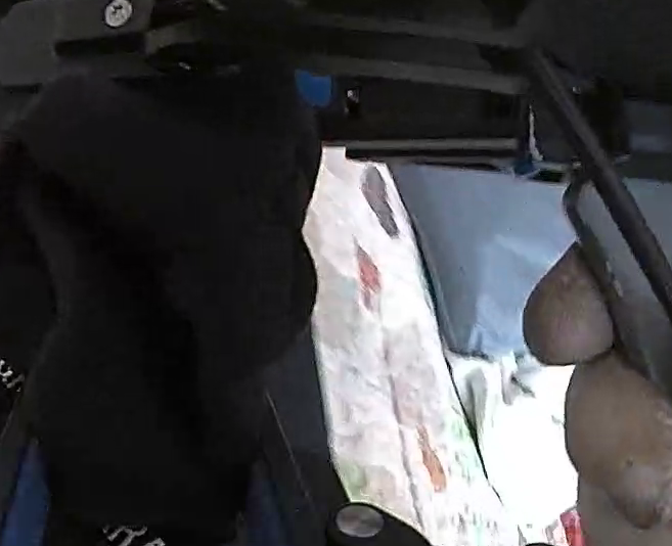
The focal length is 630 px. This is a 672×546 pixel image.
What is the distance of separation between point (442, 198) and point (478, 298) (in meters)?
0.115

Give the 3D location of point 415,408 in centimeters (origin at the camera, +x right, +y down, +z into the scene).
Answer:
(7.0, 11.1, 51.7)

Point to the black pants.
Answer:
(138, 263)

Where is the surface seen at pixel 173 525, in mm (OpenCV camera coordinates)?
(-28, 47, 107)

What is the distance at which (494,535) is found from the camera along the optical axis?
0.565m

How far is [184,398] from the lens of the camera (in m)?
0.103

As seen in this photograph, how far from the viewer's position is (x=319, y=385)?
1.222ft

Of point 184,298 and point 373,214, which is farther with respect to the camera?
point 373,214

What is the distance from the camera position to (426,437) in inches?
19.96

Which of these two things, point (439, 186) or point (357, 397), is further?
point (439, 186)

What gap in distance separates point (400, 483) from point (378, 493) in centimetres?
4.2

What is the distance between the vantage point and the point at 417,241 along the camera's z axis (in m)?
0.701

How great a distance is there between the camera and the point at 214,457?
10.5cm

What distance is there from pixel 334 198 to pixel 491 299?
230mm

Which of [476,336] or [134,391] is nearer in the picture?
[134,391]

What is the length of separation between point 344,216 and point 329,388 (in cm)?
19.7

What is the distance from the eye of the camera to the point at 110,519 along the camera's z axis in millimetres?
106

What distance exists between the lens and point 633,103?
9.4 centimetres
